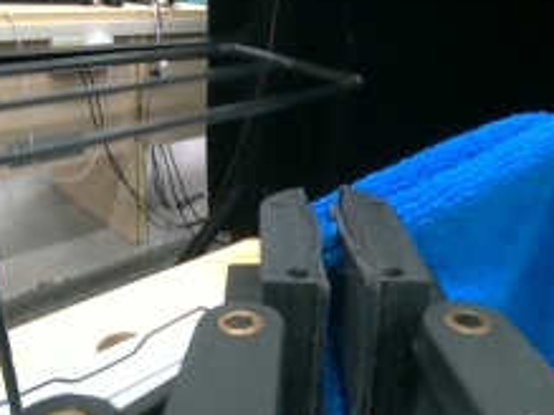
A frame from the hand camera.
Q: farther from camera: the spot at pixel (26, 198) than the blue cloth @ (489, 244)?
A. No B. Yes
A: B
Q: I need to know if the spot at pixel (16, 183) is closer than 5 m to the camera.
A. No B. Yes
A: B
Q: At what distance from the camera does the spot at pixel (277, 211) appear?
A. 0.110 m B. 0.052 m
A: A
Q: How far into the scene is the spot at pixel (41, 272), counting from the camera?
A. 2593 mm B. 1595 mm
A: B
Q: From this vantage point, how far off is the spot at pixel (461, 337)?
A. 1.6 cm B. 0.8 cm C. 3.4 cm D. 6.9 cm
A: D
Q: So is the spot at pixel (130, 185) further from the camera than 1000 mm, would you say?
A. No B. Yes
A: B
